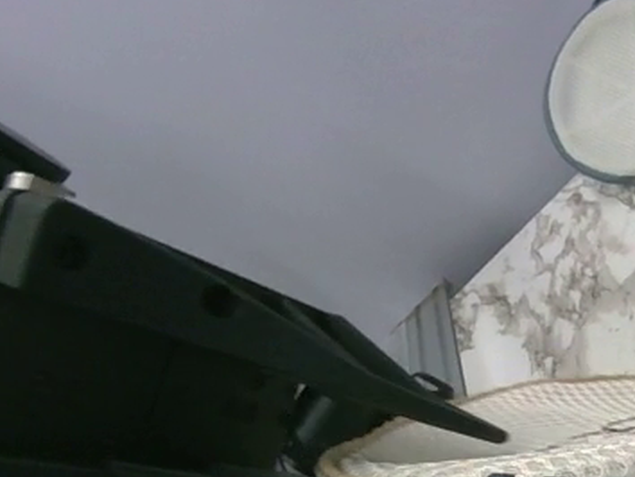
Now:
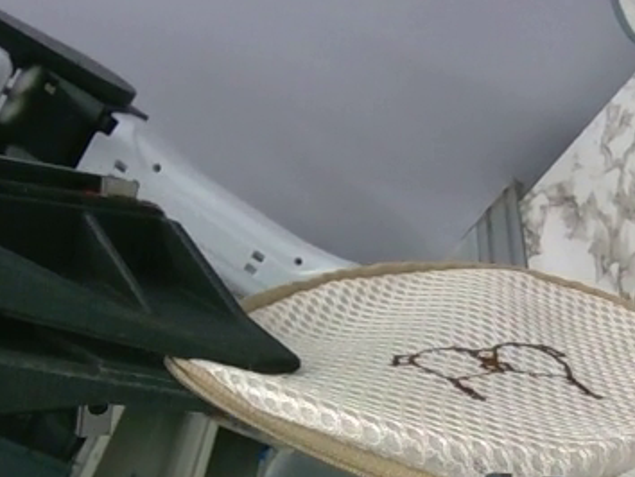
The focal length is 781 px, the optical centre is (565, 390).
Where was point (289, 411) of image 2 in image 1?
moved
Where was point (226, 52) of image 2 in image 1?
[172, 146]
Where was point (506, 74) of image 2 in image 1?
[443, 182]
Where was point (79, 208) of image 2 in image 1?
moved
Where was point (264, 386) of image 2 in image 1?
moved
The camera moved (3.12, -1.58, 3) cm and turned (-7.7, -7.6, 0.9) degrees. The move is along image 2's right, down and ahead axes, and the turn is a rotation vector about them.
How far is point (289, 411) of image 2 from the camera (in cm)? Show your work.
Same point in image 1: it moved, so can't triangulate
Estimated depth ≈ 17.7 cm
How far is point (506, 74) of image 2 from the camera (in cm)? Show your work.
Same point in image 1: (443, 182)
Lens distortion: small
With the camera's turn undone = (443, 182) rotated by (7.7, 7.6, -0.9) degrees = (540, 69)
Parallax in x = 540 − 506 = 34 px
Pixels from centre = 540 − 565 = -25 px
Depth = (focal length × move right − pixels from centre × move ahead) ÷ parallax = (781 × 3.12 − (-25) × 3) ÷ 34 = (2436.72 − (-75)) ÷ 34 = 2511.72 ÷ 34 = 73.9 cm
